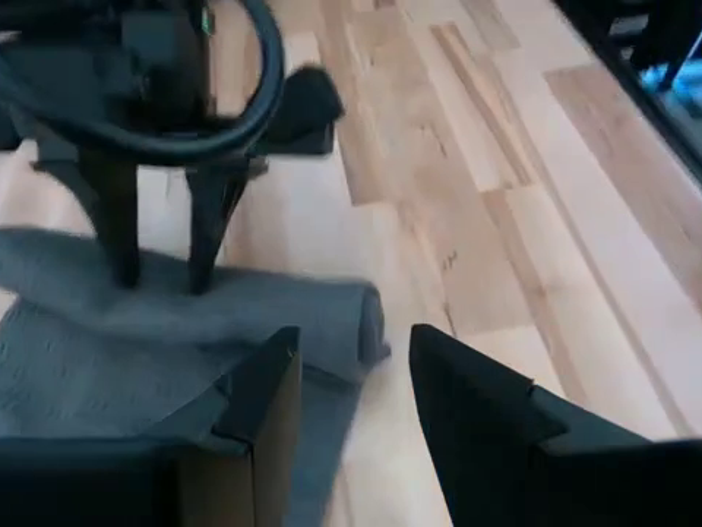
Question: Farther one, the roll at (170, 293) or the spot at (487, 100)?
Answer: The spot at (487, 100).

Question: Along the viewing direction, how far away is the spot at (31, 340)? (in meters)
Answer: 0.270 meters.

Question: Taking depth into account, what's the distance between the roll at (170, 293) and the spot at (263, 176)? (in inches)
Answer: 5.4 inches.

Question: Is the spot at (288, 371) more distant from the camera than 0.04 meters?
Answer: Yes.

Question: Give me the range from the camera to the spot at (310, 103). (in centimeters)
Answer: 21.0 centimeters.

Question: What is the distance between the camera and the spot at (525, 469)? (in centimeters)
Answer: 6.2 centimeters.

